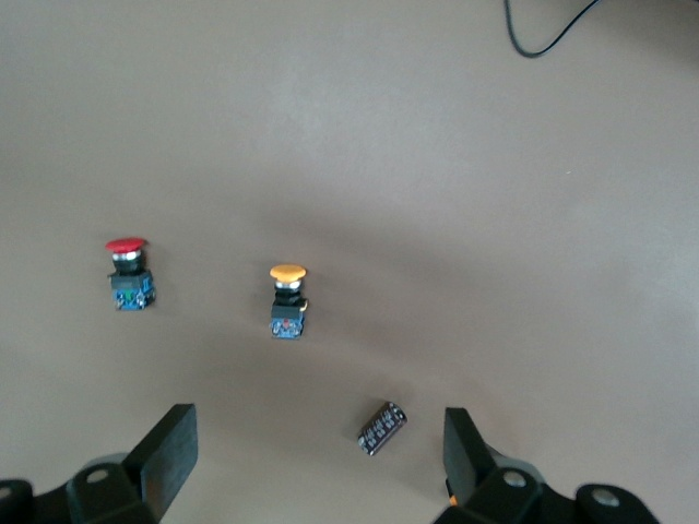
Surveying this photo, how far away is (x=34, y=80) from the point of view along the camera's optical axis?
0.445 m

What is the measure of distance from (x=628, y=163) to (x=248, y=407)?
524 millimetres

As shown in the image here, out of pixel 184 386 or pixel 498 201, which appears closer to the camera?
pixel 498 201

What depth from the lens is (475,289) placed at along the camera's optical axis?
490 mm

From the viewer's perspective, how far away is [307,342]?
1.665 ft

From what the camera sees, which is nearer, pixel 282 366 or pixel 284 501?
pixel 282 366

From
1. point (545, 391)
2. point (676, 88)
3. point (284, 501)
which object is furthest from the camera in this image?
point (284, 501)

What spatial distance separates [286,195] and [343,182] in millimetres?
65

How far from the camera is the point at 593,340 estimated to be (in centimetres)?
50.1

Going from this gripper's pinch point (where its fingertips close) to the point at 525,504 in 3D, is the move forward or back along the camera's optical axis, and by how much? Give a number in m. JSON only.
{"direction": "back", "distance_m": 0.068}

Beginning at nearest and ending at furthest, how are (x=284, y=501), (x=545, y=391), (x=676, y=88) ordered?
(x=676, y=88) → (x=545, y=391) → (x=284, y=501)

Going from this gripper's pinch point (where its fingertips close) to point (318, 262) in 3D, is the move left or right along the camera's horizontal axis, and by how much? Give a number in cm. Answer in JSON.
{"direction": "left", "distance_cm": 2.8}

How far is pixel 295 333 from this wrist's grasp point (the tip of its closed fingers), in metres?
0.320

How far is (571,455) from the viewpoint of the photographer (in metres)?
0.538

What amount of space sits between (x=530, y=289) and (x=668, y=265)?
0.523ft

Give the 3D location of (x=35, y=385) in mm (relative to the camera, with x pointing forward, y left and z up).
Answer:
(527, 399, -154)

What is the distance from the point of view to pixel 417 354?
20.04 inches

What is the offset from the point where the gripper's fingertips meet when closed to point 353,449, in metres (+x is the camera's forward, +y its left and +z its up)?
(0.376, -0.012, -0.178)

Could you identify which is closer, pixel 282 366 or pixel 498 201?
pixel 498 201

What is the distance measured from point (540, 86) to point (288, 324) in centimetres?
37.1

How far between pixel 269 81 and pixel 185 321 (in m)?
0.291

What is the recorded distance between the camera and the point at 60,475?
1.824 ft

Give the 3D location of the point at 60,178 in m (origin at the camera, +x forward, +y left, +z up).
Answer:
(0.468, 0.326, 0.095)

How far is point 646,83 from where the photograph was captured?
43.7 cm

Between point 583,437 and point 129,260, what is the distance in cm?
58.7

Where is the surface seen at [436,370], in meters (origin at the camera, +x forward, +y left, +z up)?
(0.513, -0.102, -0.130)

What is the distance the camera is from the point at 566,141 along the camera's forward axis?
45.1 cm
